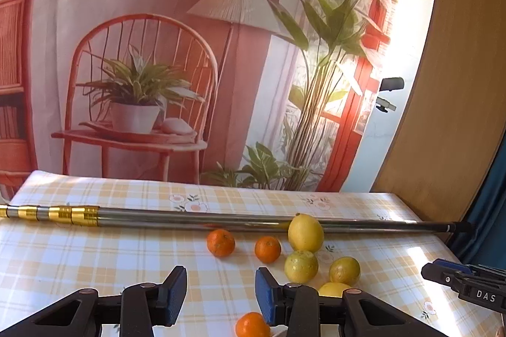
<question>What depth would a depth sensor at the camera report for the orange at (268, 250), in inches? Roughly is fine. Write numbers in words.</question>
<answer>fifteen inches</answer>
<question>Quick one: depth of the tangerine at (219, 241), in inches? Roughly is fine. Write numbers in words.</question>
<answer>fourteen inches</answer>
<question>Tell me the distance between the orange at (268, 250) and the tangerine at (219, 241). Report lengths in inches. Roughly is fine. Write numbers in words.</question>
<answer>three inches</answer>
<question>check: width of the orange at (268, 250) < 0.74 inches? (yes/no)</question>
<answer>no</answer>
